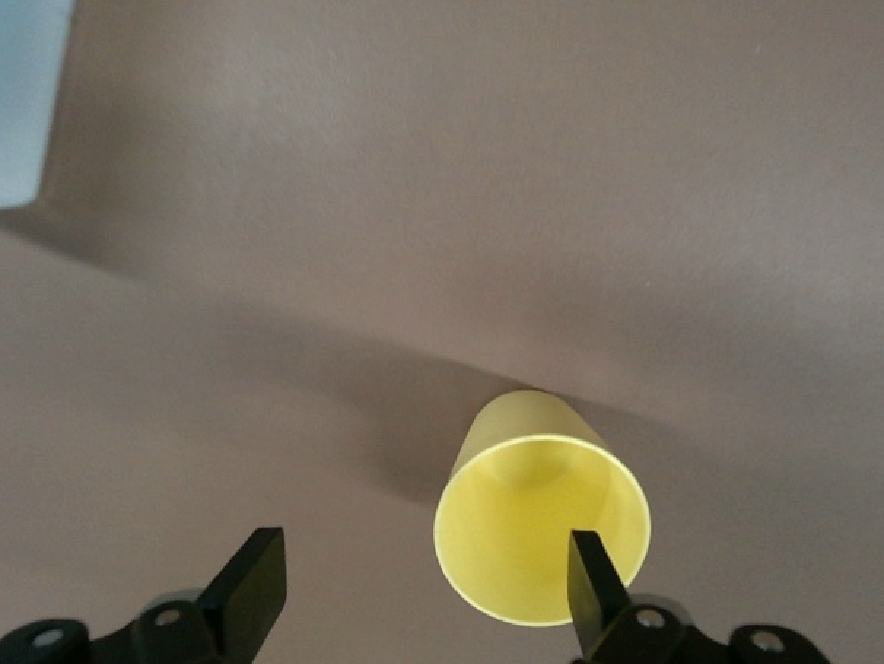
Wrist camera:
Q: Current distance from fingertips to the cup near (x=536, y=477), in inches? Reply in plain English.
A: approx 4.6 in
